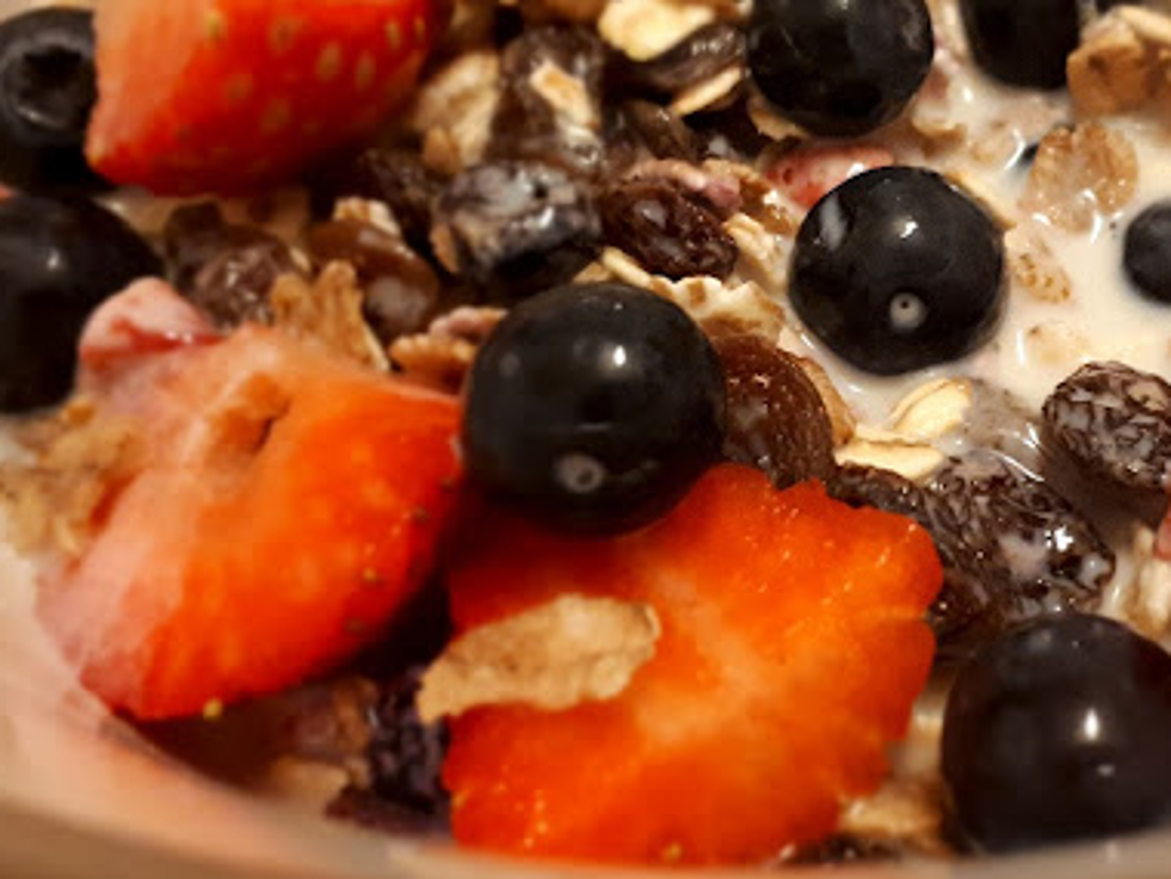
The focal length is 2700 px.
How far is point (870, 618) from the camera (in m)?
0.146
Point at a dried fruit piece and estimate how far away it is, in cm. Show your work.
Position in the image: (775, 411)
Edges: (731, 337), (895, 510)
Size in the image = sqrt((895 - 731)^2 + (510 - 337)^2) = 238 px
Actual size ≈ 1.4 cm
Distance from the camera = focal length * actual size / size in the image = 2700 * 1.4 / 238 = 15.9 cm
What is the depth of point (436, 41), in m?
0.178
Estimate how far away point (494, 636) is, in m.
0.144
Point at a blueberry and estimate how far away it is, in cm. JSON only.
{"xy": [1080, 738], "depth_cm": 13.7}
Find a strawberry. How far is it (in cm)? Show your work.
Position in the image: (710, 683)
Edges: (457, 800), (938, 565)
Size in the image = sqrt((938 - 457)^2 + (800 - 565)^2) = 535 px
Actual size ≈ 2.8 cm
Distance from the camera = focal length * actual size / size in the image = 2700 * 2.8 / 535 = 14.1 cm
